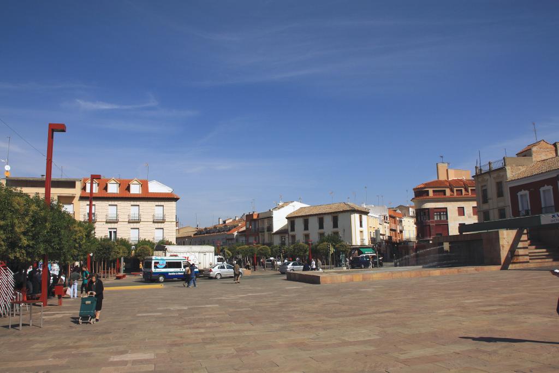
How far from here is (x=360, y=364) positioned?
7422 mm

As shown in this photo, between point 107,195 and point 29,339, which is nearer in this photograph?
point 29,339

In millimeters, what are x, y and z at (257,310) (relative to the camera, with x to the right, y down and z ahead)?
(-739, 4246, 14781)

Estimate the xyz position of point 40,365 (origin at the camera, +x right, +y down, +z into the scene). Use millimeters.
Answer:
(-4358, 3257, 7871)

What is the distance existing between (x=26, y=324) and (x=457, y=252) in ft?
108

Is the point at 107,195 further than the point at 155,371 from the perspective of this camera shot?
Yes

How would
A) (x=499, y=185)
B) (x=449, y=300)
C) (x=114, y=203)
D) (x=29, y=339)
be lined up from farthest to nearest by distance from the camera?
1. (x=114, y=203)
2. (x=499, y=185)
3. (x=449, y=300)
4. (x=29, y=339)

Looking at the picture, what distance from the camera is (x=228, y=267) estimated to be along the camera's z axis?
39.4m

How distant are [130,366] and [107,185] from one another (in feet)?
178

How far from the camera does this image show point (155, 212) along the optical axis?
56.4 m

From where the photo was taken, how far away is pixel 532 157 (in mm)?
47000

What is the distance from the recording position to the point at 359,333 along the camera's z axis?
33.0 ft

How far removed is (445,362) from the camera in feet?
23.9

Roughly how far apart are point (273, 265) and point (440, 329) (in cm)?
4935

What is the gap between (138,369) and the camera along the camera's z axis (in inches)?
294

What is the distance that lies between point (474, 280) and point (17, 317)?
20137mm

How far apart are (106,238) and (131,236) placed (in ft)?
33.4

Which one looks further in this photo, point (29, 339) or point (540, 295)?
point (540, 295)

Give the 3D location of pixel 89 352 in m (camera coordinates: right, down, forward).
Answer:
(-3.93, 3.44, 8.93)

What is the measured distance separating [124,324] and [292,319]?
16.2 feet

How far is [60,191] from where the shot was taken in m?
51.7

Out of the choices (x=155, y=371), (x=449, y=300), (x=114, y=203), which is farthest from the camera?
(x=114, y=203)

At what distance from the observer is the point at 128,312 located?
50.8 feet
